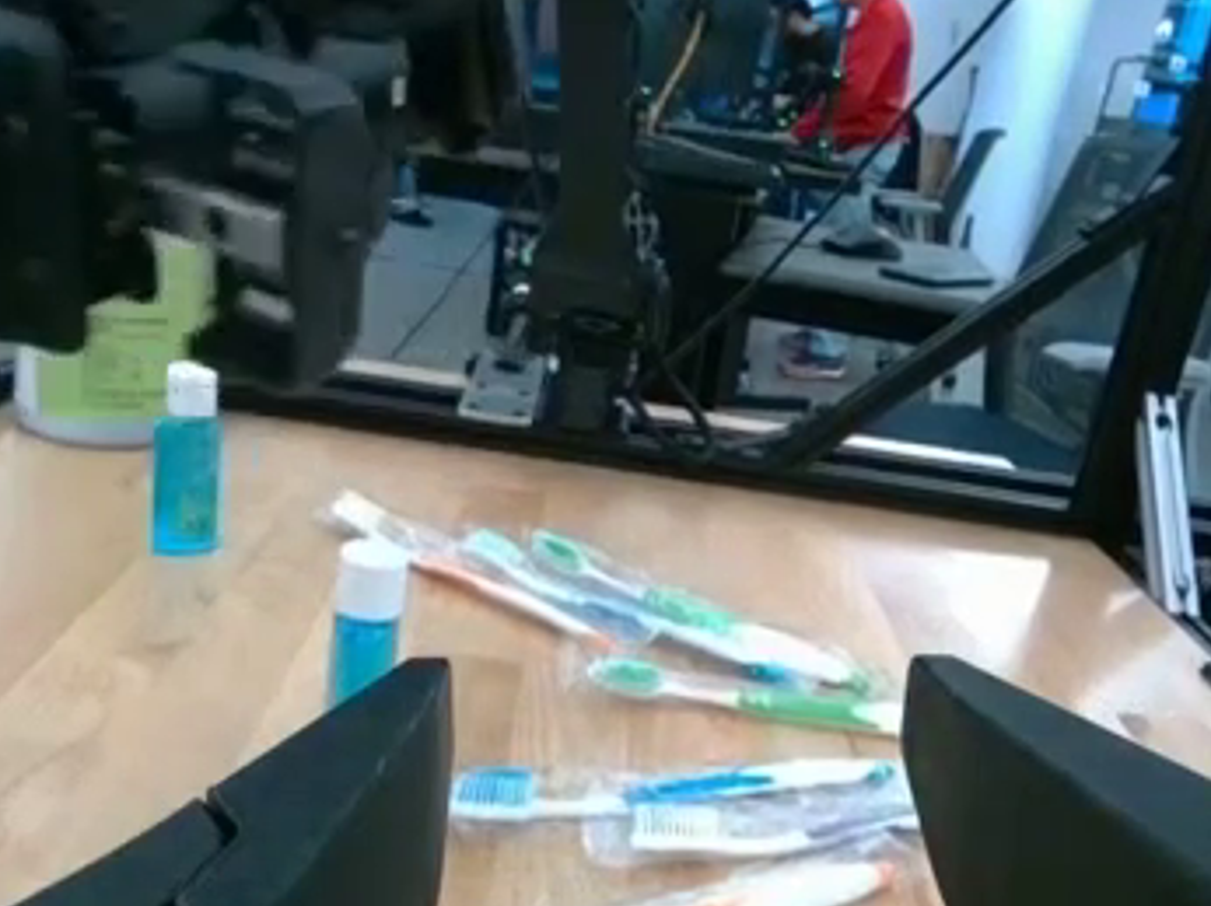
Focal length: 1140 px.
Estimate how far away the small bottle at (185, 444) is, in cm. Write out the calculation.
Real span ≈ 9.4 cm
Opposite edges: (185, 362), (185, 554)
Apparent span = 554 − 362 = 192 px
Distance = focal length × real span / apparent span = 1140 × 9.4 / 192 = 55.8 cm
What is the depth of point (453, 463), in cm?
72.2
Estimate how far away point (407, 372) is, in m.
0.84
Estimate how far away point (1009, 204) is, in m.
4.80
